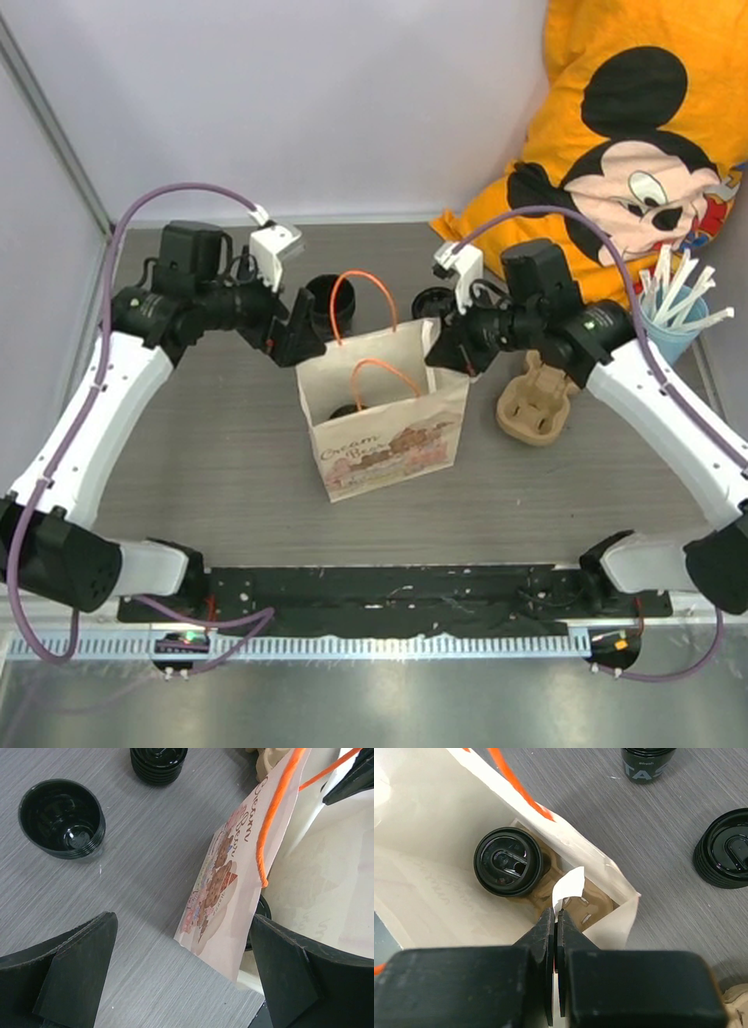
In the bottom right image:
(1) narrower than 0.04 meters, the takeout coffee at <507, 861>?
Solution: No.
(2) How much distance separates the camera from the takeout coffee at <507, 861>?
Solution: 0.280 meters.
